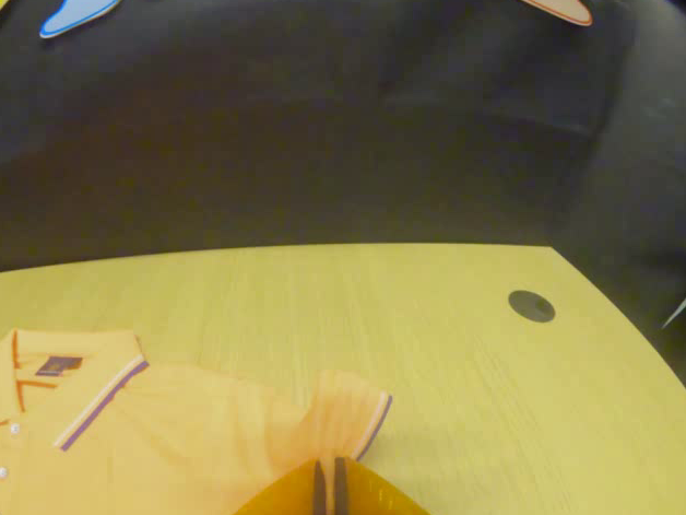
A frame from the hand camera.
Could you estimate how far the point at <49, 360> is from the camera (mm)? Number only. 197
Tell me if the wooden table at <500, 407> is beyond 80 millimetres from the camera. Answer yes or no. yes
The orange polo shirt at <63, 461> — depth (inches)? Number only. 5.0
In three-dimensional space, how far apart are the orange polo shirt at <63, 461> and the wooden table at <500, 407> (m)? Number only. 0.296
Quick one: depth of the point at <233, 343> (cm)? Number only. 24.2
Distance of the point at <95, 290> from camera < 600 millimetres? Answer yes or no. yes
